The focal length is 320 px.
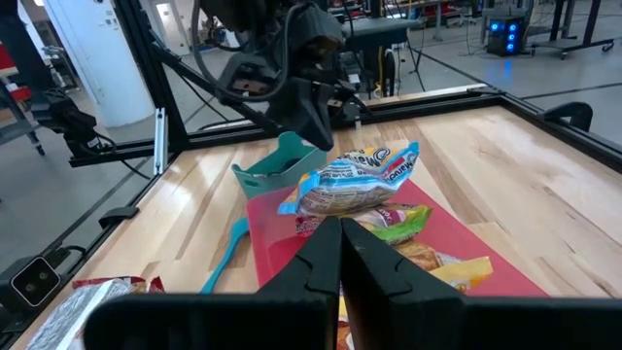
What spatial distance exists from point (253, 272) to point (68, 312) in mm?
176

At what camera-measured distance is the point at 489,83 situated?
3442 mm

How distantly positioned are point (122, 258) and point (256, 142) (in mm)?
374

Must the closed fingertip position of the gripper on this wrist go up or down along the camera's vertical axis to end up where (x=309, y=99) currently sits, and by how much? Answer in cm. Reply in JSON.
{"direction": "up", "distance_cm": 10.2}

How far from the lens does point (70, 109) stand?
71.2 centimetres

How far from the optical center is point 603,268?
0.971ft

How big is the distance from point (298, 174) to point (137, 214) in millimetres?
283

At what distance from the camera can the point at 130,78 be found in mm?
3721

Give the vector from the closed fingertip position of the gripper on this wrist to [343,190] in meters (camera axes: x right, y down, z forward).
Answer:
(0.019, -0.007, 0.186)

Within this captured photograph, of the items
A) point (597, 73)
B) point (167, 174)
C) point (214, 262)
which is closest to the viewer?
point (214, 262)

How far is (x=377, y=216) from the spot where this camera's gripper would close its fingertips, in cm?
18.8

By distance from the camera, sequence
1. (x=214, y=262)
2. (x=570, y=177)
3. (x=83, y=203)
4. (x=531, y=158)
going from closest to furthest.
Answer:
(x=214, y=262) → (x=570, y=177) → (x=531, y=158) → (x=83, y=203)

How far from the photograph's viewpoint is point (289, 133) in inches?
22.48

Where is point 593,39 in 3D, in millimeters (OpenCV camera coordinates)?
(3485, -1704, 3895)

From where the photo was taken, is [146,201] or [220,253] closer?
[220,253]

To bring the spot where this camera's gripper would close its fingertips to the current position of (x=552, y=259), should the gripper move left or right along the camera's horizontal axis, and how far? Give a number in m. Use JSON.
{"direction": "right", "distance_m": 0.230}

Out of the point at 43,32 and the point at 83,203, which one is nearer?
the point at 83,203

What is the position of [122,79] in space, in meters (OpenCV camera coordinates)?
(-2.211, -1.149, 3.688)

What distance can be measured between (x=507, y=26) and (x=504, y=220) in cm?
495.8

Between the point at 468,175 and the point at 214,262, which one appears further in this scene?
the point at 468,175

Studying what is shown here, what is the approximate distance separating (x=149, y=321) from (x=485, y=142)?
2.011 ft

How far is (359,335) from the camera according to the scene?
78 mm

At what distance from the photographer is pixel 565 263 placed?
30.7 centimetres

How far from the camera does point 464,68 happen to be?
4038 millimetres

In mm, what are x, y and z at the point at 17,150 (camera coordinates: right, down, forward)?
(-3819, -350, 4078)

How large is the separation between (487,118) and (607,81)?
3406 mm

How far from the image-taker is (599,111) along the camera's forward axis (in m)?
2.437
